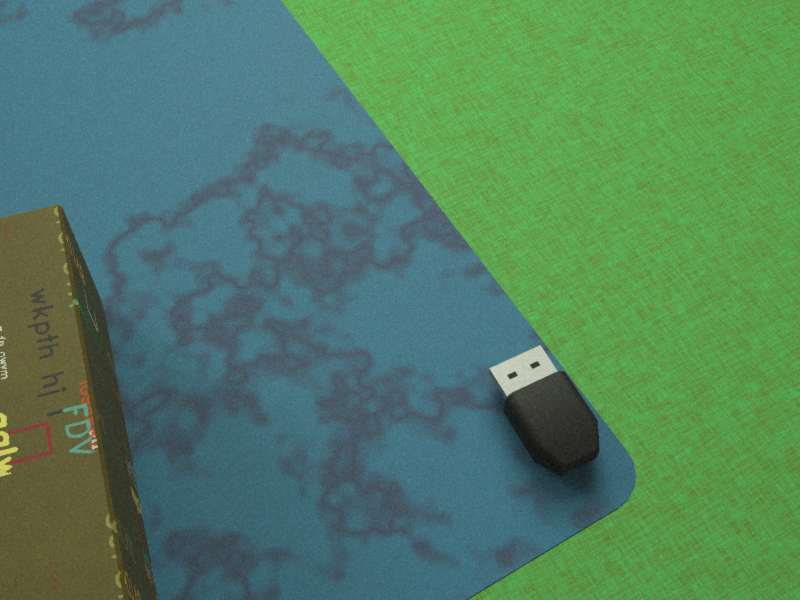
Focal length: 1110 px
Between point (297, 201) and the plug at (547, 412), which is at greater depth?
point (297, 201)
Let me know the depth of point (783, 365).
1128 millimetres
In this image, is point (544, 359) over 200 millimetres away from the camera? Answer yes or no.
yes
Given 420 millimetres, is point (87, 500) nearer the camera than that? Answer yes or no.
yes
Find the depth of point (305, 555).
246 millimetres
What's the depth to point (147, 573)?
233 millimetres
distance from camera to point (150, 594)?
229 millimetres
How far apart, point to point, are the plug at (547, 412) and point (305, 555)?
63 millimetres
